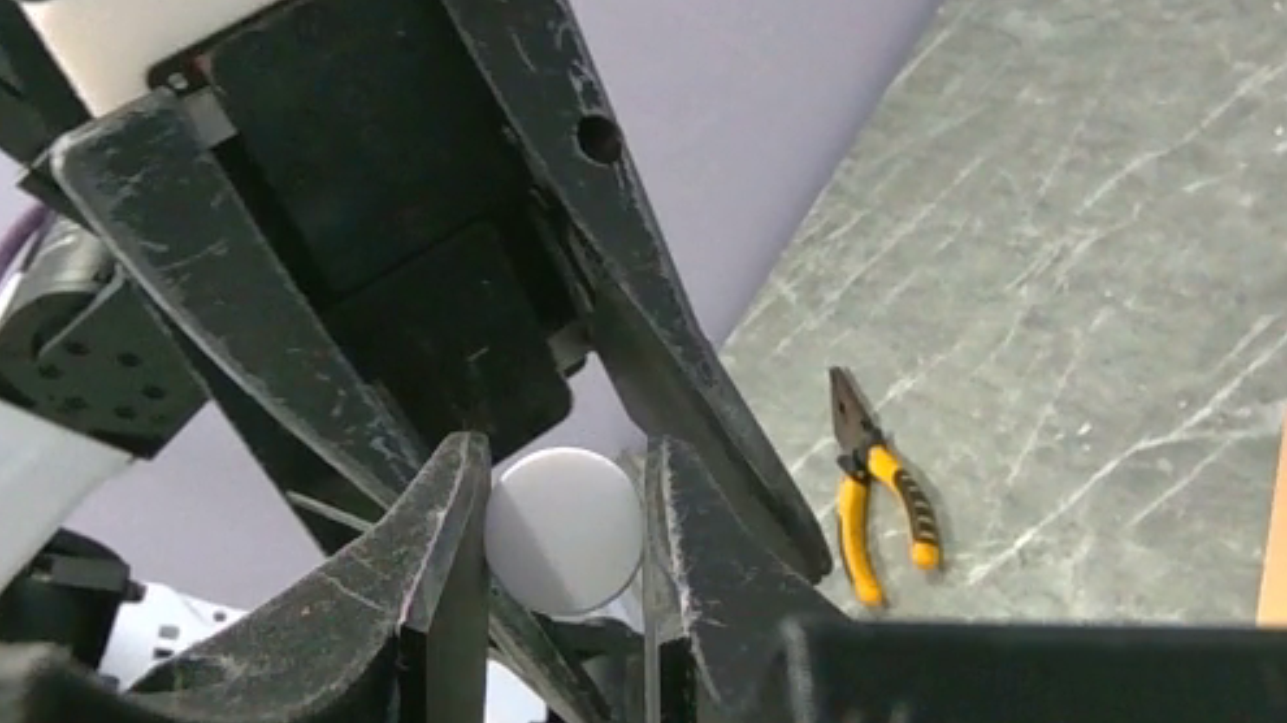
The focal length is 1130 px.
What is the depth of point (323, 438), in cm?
17.8
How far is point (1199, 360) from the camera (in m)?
0.50
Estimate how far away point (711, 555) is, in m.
0.10
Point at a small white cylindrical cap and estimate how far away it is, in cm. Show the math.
Location: (562, 518)
Endpoints: (564, 448), (564, 615)
Size in the image = 615 - 448 = 167 px
Real size ≈ 1.9 cm
Distance = focal length · real size / size in the image = 1130 · 1.9 / 167 = 12.9 cm
